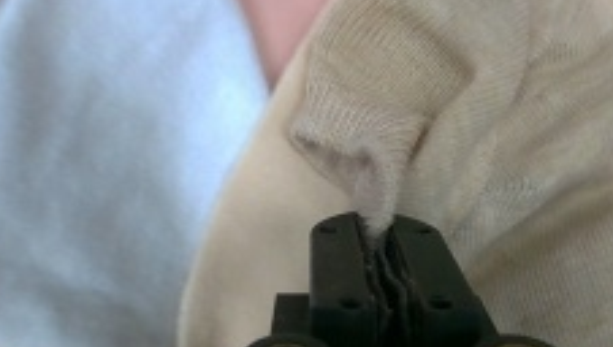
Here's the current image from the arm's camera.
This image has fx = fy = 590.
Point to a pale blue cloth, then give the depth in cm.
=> (55, 131), 10.4 centimeters
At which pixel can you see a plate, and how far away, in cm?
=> I don't see any plate in this image.
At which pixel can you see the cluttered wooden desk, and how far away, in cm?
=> I can't spot any cluttered wooden desk.
